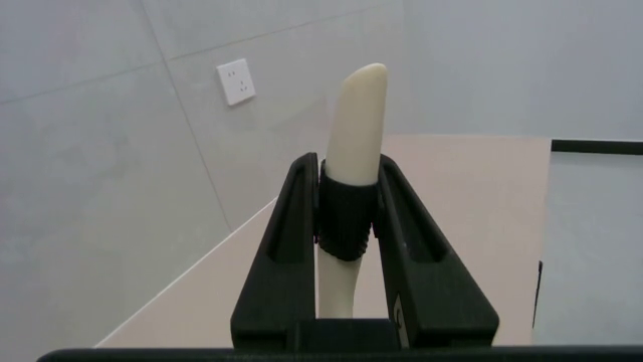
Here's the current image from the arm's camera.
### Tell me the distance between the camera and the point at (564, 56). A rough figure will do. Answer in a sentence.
Looking through the camera, the point at (564, 56) is about 1299 millimetres away.

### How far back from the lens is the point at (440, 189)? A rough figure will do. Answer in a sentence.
In camera coordinates, the point at (440, 189) has a depth of 665 millimetres.

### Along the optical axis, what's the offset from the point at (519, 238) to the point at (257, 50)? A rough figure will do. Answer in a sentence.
Seen from the camera, the point at (257, 50) lies further off than the point at (519, 238) by about 183 millimetres.

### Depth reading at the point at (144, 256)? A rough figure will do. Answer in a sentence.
The point at (144, 256) appears at a camera distance of 521 millimetres.

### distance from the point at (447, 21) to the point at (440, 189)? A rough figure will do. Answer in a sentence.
The actual distance between the point at (447, 21) and the point at (440, 189) is close to 969 millimetres.

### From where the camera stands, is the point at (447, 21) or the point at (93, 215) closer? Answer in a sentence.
Of the point at (447, 21) and the point at (93, 215), the camera is closer to the point at (93, 215).

